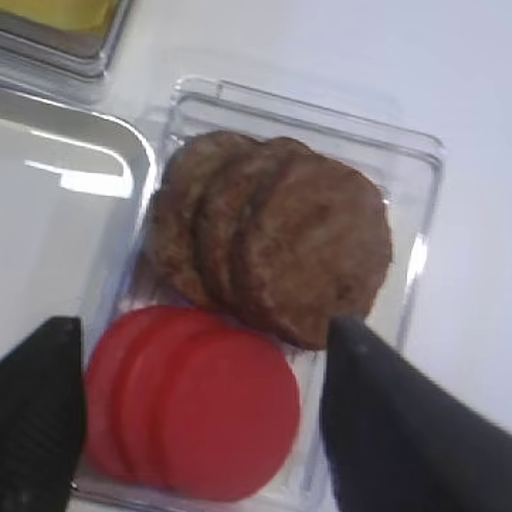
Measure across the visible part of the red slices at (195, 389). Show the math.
Real span: about 8.0 cm
Endpoints: (170, 493), (213, 315)
Span in the image = sqrt((213 - 170)^2 + (493 - 315)^2) = 183 px
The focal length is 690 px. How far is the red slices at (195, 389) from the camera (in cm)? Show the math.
Distance = focal length * real span / span in the image = 690 * 8.0 / 183 = 30.2 cm
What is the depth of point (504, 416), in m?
0.367
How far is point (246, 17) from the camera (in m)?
0.386
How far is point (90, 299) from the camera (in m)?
0.353
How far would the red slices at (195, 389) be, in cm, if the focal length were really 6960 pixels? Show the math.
Distance = focal length * real span / span in the image = 6960 * 8.0 / 183 = 304.3 cm
